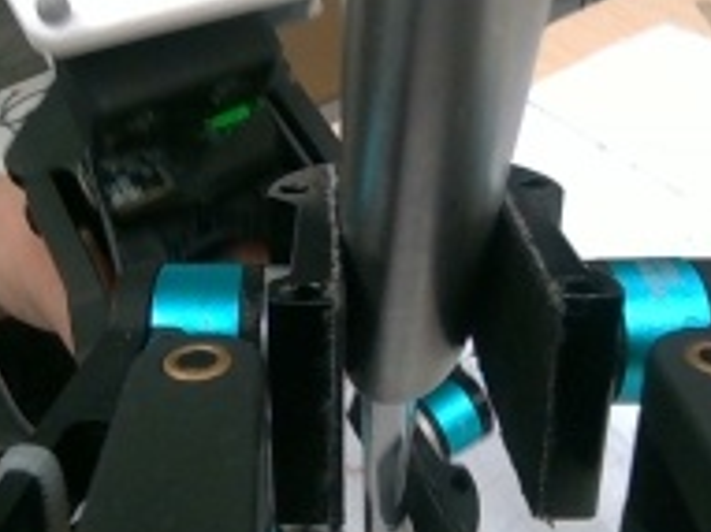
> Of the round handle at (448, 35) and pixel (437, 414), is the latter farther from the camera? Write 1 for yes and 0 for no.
1
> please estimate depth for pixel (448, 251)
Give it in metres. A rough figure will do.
0.09 metres
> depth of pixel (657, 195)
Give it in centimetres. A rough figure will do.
46 centimetres
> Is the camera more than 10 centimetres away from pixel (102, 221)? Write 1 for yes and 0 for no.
1
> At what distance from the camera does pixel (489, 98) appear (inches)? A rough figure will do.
3 inches
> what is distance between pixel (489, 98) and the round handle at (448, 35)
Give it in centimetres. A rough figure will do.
1 centimetre
